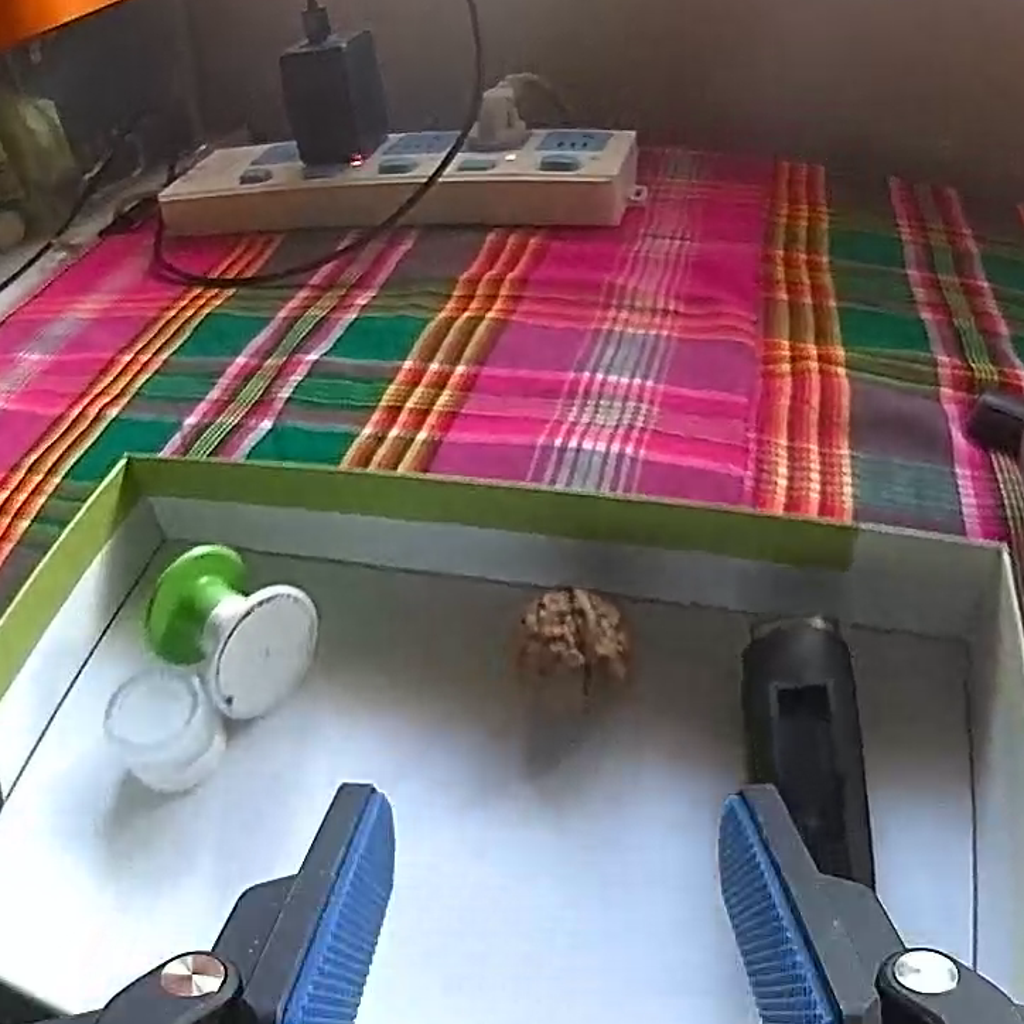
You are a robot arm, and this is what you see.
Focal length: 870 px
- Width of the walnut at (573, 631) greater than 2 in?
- no
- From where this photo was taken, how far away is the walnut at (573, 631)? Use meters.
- 0.194 m
